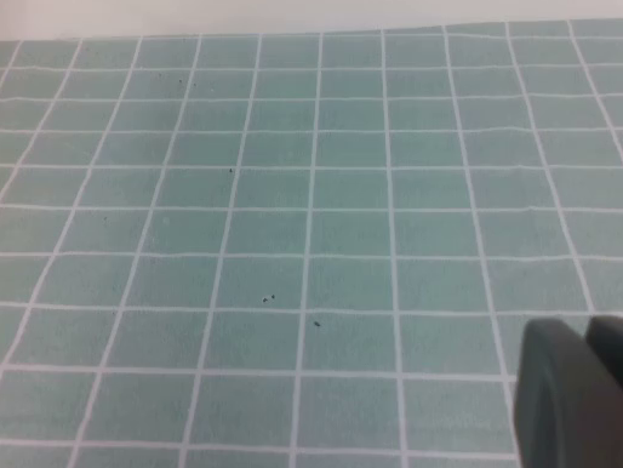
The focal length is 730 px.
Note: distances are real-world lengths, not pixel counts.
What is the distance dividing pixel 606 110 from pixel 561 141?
49mm

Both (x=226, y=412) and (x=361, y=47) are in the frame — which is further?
(x=361, y=47)

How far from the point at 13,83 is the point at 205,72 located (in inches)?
5.79

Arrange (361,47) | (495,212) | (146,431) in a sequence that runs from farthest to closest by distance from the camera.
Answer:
(361,47) → (495,212) → (146,431)

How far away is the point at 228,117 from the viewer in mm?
516

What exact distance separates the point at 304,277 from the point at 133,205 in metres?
0.124

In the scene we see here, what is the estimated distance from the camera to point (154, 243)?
1.388ft

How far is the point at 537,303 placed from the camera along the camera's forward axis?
379mm

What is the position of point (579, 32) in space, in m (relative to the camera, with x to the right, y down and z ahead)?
(0.208, -0.157, 0.579)

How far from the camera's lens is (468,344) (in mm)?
361

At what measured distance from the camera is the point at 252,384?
34.7 cm

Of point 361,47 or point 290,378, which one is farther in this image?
point 361,47

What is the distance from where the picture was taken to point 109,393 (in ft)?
1.138

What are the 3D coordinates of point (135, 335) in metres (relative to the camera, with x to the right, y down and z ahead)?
(-0.090, 0.052, 0.373)

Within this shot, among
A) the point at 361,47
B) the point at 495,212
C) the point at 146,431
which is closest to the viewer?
the point at 146,431

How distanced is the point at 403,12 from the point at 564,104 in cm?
15.2

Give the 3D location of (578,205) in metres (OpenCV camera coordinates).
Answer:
(0.156, -0.017, 0.433)

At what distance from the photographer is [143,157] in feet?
1.591

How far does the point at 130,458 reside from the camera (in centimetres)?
32.1

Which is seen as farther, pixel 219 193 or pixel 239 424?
pixel 219 193

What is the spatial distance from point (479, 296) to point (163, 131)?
24.8cm

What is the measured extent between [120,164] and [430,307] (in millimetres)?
229

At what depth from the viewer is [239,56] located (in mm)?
578
